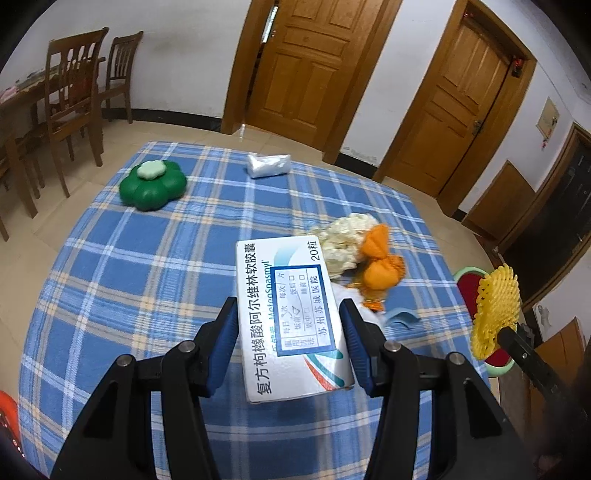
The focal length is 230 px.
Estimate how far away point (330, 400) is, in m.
0.16
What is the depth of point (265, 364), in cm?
9.0
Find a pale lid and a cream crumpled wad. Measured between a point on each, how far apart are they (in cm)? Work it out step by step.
Pale lid: pixel (151, 169), depth ≈ 23.3 cm
Cream crumpled wad: pixel (347, 236), depth ≈ 23.0 cm
Difference across the image ≈ 24.8 cm
Depth difference = 23.3 − 23.0 = 0.3 cm
Distance = √(difference across the image² + depth difference²) = √(24.8² + 0.3²) = 24.8 cm
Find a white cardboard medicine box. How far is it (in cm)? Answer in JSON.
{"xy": [291, 321], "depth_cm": 10.3}
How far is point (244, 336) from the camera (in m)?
0.10
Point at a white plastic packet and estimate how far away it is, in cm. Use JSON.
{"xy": [267, 165], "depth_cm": 33.6}
